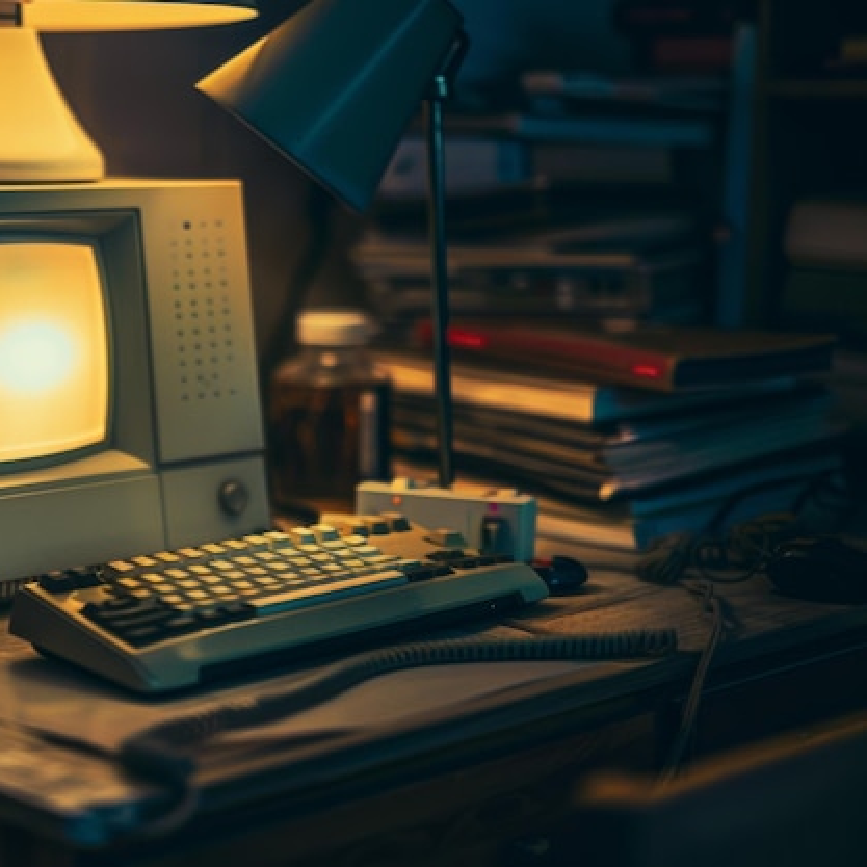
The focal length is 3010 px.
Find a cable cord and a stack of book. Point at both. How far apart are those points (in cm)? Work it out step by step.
Cable cord: at (342, 676), depth ≈ 191.5 cm
Stack of book: at (626, 423), depth ≈ 235.5 cm
Difference in the image plane ≈ 29.1 cm
Depth difference = 235.5 - 191.5 = 44.0 cm
Distance = sqrt(difference in the image plane^2 + depth difference^2) = sqrt(29.1^2 + 44.0^2) = 52.8 cm
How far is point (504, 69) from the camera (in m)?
2.80
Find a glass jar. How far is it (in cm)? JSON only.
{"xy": [327, 414], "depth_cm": 248.7}
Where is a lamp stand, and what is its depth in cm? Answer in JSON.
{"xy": [441, 258], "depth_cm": 231.1}
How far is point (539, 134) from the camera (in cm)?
258.0
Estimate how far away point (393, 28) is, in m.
2.12
